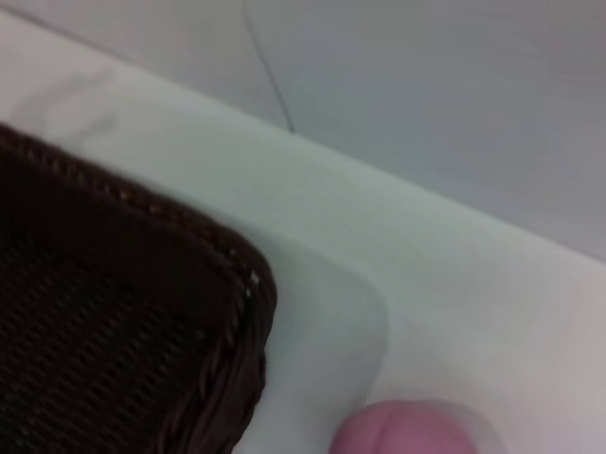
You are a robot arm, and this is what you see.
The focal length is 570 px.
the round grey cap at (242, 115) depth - No round grey cap visible.
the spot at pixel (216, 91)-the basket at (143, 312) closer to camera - The basket at (143, 312).
